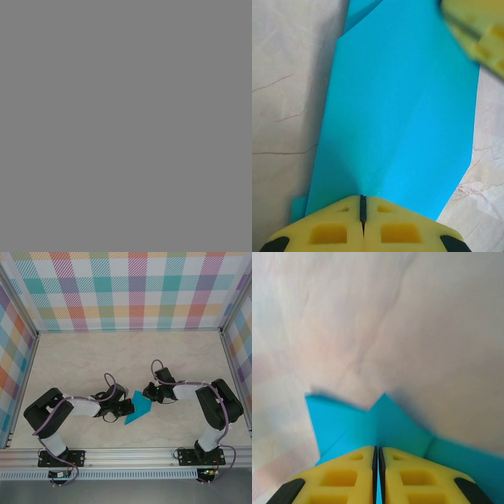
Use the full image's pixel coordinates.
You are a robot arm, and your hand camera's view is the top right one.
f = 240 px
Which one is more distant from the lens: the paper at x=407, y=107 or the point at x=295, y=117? the paper at x=407, y=107
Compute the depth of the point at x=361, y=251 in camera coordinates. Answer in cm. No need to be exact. 6cm
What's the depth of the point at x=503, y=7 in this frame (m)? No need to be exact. 0.08m
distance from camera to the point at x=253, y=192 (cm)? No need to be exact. 6cm
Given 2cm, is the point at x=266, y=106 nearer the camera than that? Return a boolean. false
